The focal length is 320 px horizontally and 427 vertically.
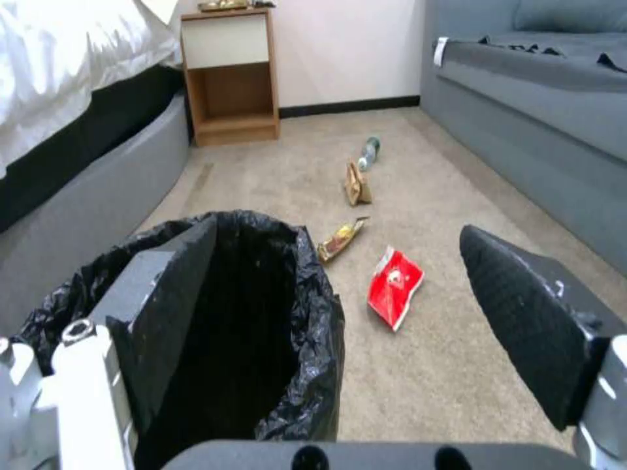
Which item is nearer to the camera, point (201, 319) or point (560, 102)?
point (201, 319)

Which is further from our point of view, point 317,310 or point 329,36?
point 329,36

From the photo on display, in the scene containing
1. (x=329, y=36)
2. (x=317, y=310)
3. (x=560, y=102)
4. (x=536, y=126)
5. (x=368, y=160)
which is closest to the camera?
(x=317, y=310)

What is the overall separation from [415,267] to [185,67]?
120.8 centimetres

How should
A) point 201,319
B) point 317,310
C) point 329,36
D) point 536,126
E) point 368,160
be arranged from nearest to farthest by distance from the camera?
1. point 317,310
2. point 201,319
3. point 536,126
4. point 368,160
5. point 329,36

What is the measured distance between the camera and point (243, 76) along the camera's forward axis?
5.486 ft

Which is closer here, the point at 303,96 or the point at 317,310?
the point at 317,310

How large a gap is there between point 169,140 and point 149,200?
0.722 ft

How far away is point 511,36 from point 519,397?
1.05 meters

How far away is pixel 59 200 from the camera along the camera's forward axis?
2.375ft

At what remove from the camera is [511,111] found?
3.318 ft

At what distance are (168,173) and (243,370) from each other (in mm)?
912

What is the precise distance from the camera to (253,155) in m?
1.40

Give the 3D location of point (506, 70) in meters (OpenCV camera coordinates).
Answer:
(0.621, -0.400, 1.021)

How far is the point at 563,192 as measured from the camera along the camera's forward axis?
0.84 metres

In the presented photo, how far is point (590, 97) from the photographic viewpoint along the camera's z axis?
72.8 cm

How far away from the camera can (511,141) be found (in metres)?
1.03

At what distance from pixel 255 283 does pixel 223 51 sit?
49.56 inches

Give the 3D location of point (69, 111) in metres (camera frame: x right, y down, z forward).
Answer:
(-0.531, -0.202, 0.686)

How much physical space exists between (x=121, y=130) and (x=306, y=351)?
0.99 meters

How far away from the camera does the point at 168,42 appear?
119.6 cm

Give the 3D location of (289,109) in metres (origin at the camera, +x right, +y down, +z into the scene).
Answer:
(-0.137, -0.540, 1.822)

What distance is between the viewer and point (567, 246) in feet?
2.64
